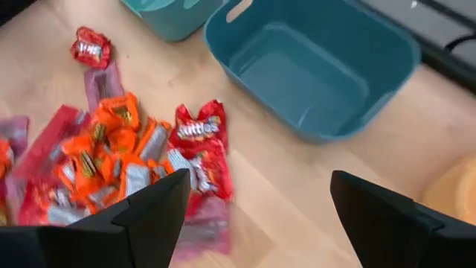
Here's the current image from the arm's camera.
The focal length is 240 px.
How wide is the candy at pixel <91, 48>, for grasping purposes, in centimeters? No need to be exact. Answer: 6 cm
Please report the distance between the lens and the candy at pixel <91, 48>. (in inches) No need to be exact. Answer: 14 in
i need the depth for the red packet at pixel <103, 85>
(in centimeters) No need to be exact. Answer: 35 cm
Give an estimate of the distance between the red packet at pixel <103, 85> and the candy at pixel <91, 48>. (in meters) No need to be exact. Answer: 0.06 m
